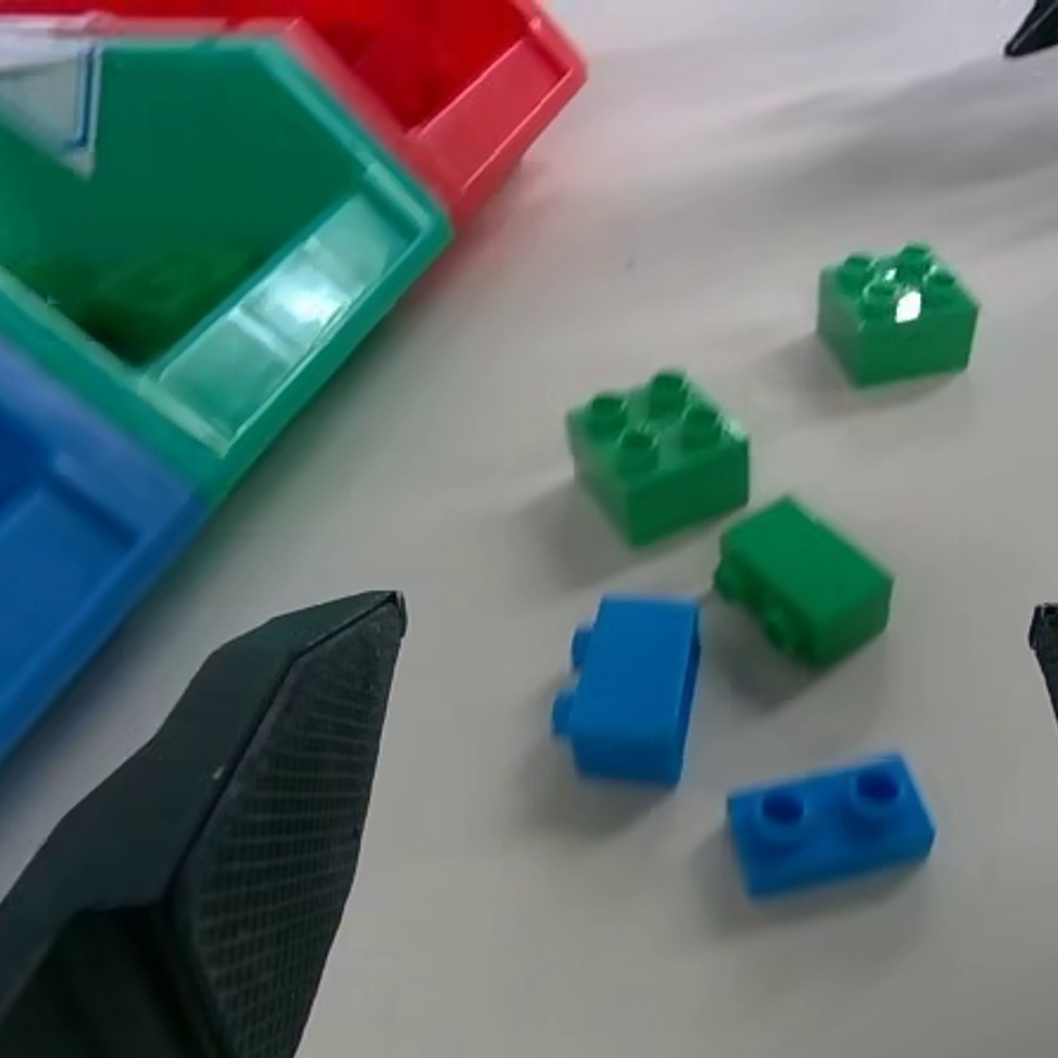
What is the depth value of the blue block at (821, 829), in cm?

Its depth is about 15.3cm.

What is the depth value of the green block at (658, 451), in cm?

Its depth is about 21.2cm.

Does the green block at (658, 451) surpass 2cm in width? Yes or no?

yes

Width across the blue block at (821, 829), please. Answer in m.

About 0.017m, judging by the image.

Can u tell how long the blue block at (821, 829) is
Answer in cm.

Maybe 3.2cm.

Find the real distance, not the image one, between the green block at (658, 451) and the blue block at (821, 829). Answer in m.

roughly 0.095m

